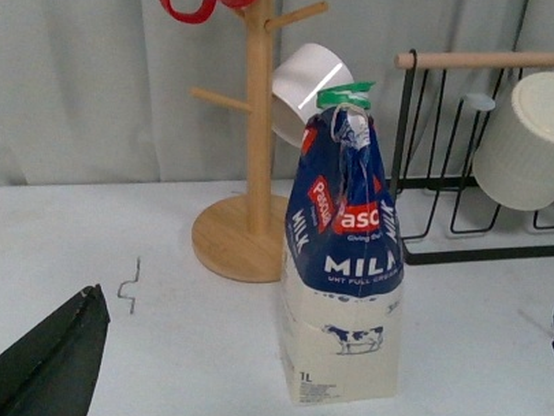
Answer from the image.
In the actual world, the surface at (x=197, y=288) is how far from the surface at (x=81, y=222) (cm)? Just the number.

16.1

Which one's nearer, the surface at (x=545, y=44) or the surface at (x=341, y=297)?

surface at (x=341, y=297)

Looking at this photo, is the surface at (x=181, y=361) farther from the camera than the surface at (x=197, y=288)? Yes or no?

No

i need the depth for the surface at (x=222, y=134)
I need it in cm. Just the number.

57.0

what depth is the surface at (x=81, y=222) at
I need it in cm. Just the number.

55.2

Looking at this photo, what's the depth of the surface at (x=54, y=174) (cm)? Just the number.

58.9

